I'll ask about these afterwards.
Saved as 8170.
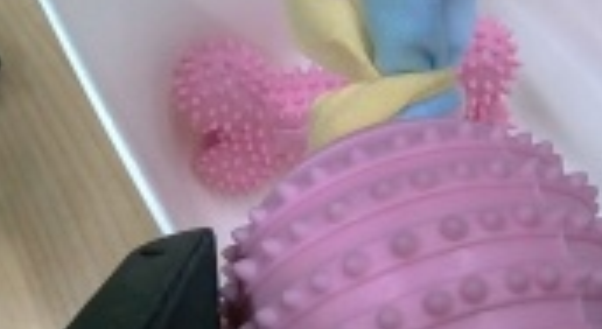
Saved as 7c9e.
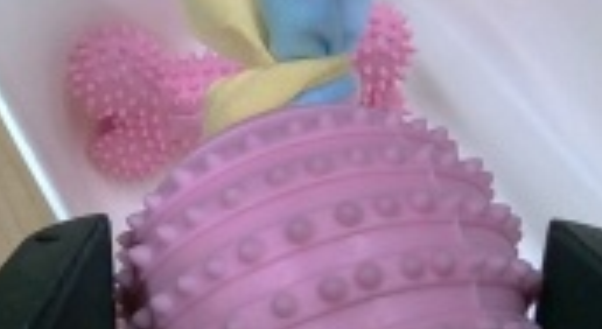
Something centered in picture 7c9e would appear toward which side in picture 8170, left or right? right
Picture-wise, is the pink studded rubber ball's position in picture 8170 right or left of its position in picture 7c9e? right
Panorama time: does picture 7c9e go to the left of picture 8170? no
